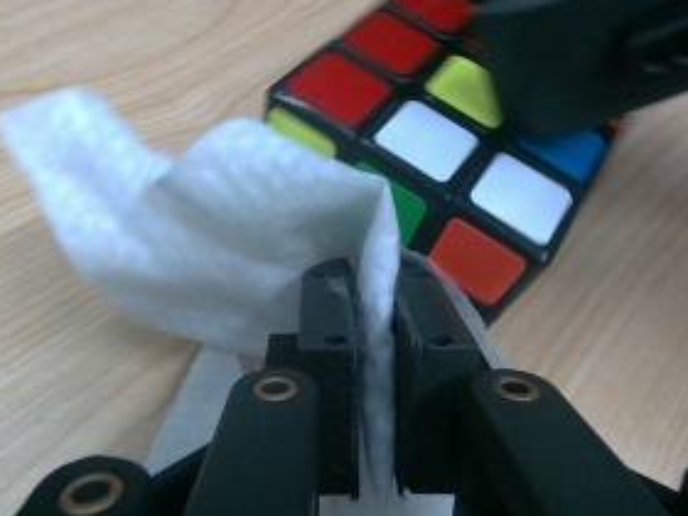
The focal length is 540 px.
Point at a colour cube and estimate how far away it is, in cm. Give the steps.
Pixel: (384, 101)
Endpoints: (342, 35), (563, 234)
Span in pixels = √((563 - 342)² + (234 - 35)²) = 297 px
Actual span ≈ 5.8 cm
Depth = focal length × actual span / span in pixels = 540 × 5.8 / 297 = 10.5 cm
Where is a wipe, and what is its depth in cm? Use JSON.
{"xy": [192, 232], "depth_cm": 8.6}
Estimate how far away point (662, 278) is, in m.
0.16
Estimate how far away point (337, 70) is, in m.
0.10
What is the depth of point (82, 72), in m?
0.16
